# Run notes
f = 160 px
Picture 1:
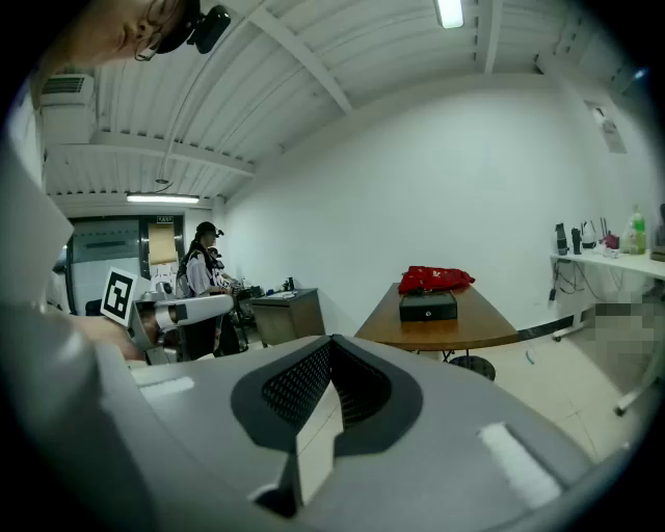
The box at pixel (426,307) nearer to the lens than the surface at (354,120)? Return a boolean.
true
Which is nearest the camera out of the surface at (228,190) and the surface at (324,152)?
the surface at (324,152)
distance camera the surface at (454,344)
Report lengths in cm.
roughly 40 cm
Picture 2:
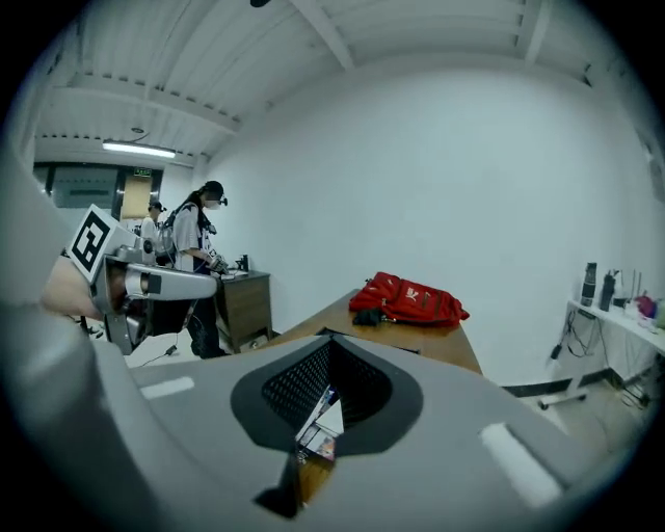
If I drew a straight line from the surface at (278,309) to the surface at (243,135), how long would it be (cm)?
roughly 231 cm
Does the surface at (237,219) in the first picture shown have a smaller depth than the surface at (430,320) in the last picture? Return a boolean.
false
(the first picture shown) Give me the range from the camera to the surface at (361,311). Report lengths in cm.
roughly 162 cm
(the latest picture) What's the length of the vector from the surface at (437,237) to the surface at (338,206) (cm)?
roughly 67 cm
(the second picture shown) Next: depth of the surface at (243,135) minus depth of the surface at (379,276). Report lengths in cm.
roughly 81 cm
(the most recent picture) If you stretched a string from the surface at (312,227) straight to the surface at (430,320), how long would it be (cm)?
roughly 99 cm
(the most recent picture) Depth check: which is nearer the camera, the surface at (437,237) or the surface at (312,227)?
the surface at (437,237)
